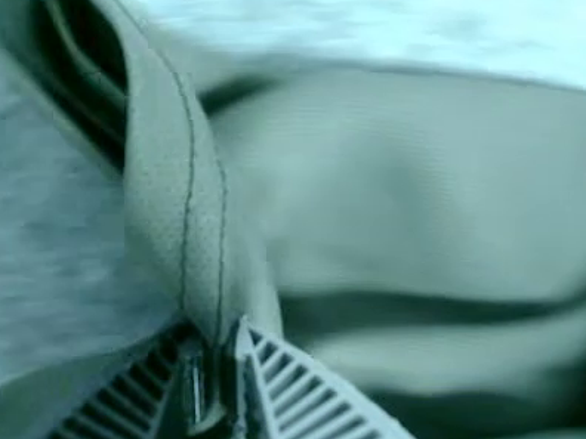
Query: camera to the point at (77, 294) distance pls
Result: 187 millimeters
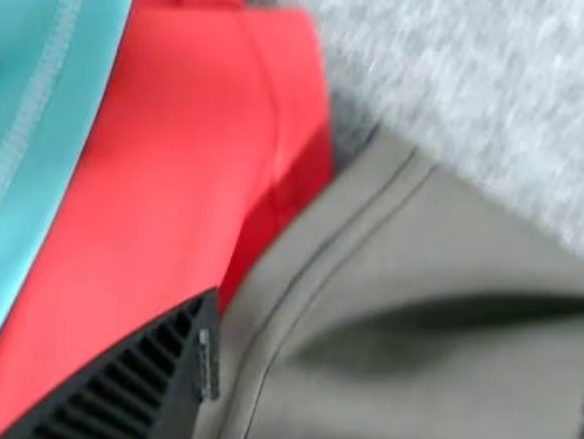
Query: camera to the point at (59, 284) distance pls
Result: 158 millimeters
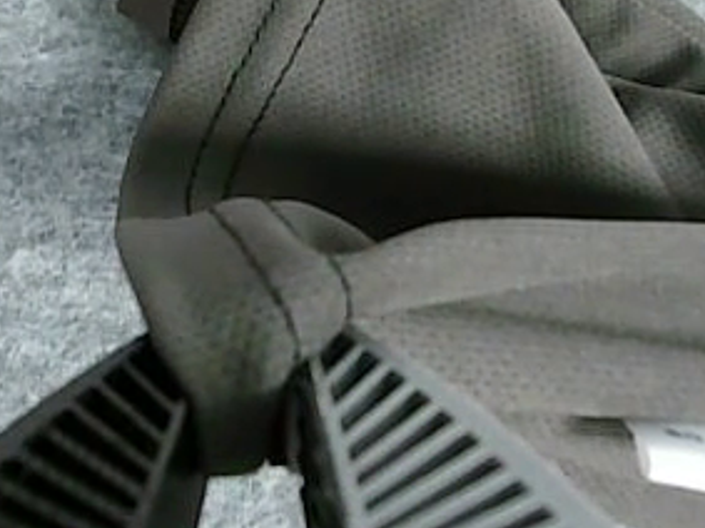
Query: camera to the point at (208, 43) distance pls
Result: 177 millimeters
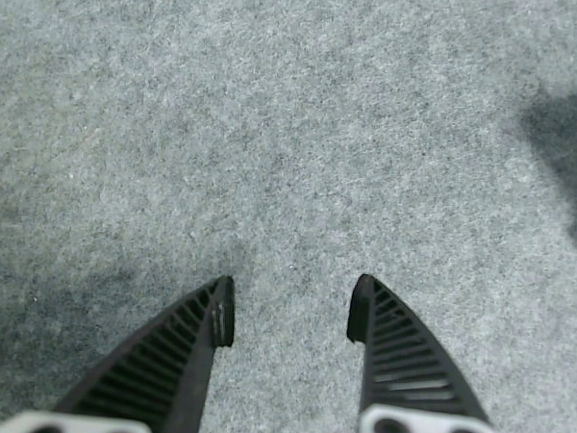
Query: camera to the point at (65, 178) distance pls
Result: 196 millimeters
